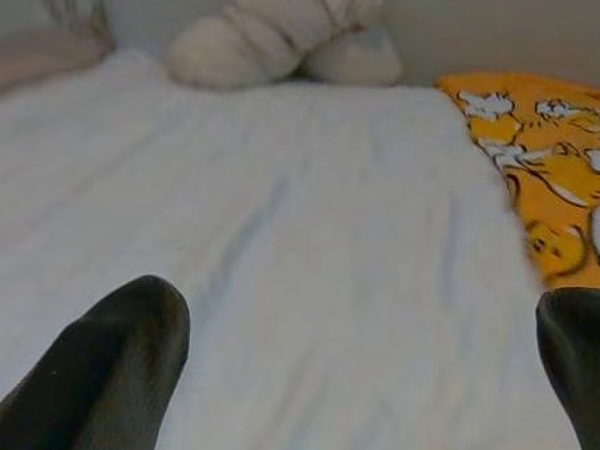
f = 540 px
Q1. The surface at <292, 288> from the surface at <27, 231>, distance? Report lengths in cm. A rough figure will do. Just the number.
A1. 24

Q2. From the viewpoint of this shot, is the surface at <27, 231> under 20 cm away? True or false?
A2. False.

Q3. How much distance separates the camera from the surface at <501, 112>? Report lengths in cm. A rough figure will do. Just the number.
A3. 93

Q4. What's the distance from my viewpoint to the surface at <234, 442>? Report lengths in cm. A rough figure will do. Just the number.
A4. 28

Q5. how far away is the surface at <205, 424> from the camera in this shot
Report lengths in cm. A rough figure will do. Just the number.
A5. 29

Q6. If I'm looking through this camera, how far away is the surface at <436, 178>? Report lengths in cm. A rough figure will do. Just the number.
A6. 65

